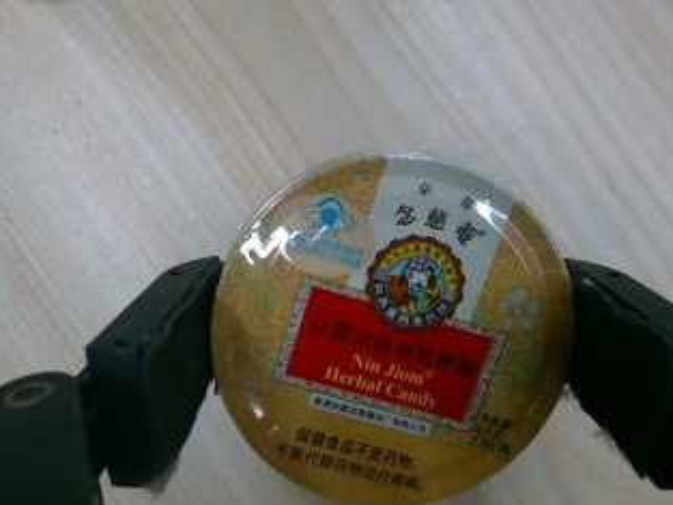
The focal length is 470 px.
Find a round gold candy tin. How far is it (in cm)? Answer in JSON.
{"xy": [394, 310], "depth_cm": 7.7}
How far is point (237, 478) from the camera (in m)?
0.124
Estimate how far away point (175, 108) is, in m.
0.126
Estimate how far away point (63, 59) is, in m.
0.124
